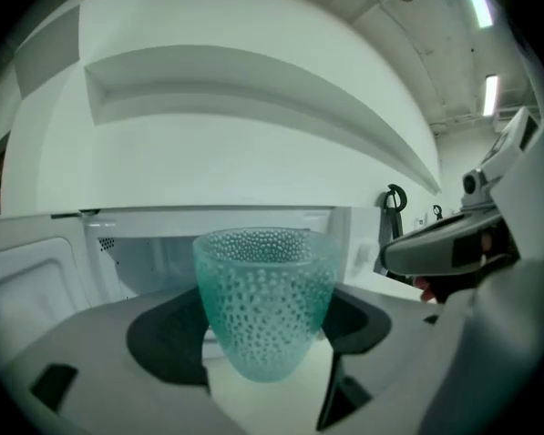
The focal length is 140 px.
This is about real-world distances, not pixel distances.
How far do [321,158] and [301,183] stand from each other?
0.161 metres

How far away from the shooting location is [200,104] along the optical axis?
13.71 inches

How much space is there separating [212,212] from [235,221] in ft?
0.089

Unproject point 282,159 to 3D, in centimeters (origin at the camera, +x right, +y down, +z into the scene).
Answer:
(3.7, -21.2, 47.9)

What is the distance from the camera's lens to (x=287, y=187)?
496 mm

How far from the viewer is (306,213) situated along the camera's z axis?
0.615 ft

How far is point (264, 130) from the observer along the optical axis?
0.444 meters

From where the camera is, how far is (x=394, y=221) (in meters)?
0.571

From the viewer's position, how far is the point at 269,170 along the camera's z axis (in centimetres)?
46.4

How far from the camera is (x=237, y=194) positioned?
42.7cm

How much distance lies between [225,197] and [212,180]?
0.065 meters

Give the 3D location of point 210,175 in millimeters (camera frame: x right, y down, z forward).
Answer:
(-187, -131, 390)

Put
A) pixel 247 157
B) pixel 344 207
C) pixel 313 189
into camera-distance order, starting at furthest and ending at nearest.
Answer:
pixel 313 189 → pixel 247 157 → pixel 344 207

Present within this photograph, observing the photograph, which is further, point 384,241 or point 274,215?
point 384,241

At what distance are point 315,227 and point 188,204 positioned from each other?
0.552ft

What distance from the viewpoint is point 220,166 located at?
39.8cm

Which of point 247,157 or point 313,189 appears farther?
point 313,189

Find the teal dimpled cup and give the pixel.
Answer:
(265, 294)
